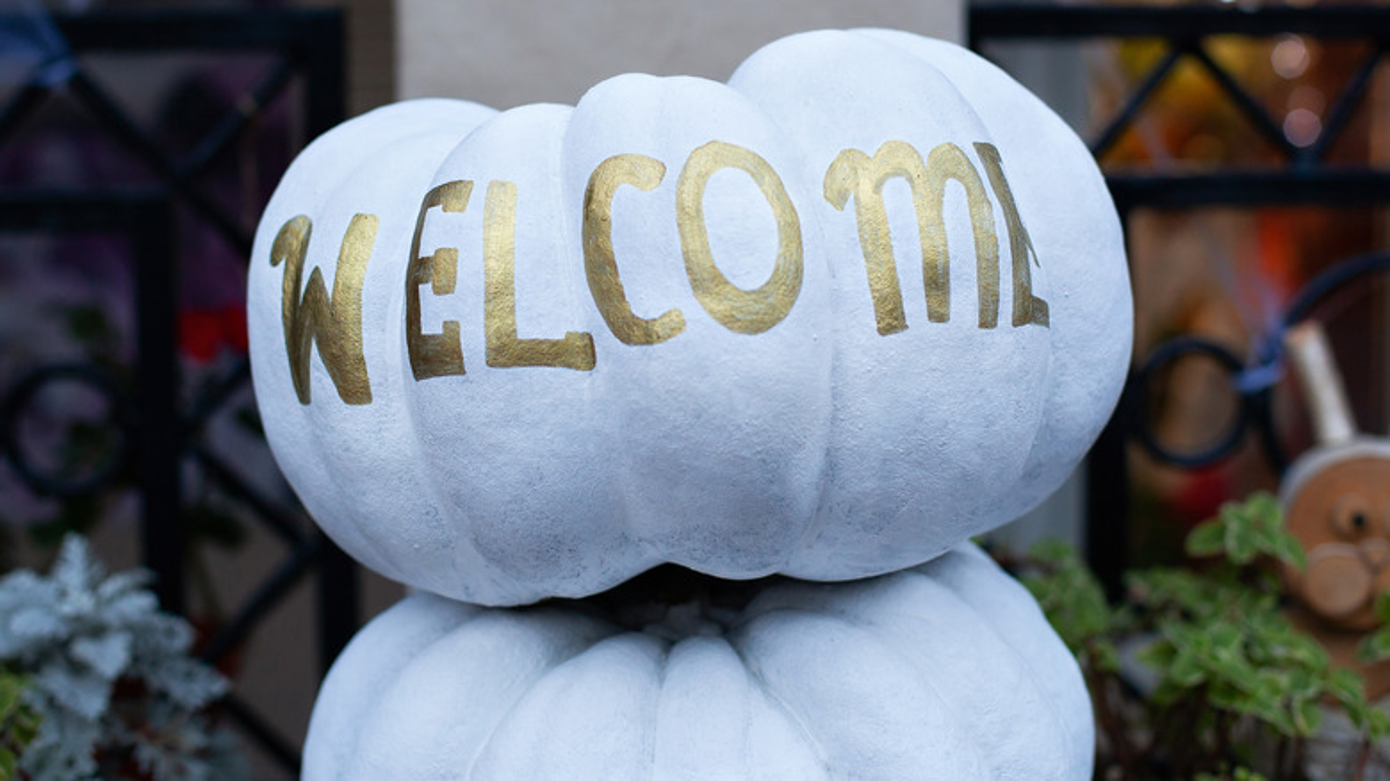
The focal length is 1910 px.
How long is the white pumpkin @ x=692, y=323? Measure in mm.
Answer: Around 350 mm, longest side.
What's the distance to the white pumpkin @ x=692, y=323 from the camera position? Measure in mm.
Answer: I'd say 724 mm.
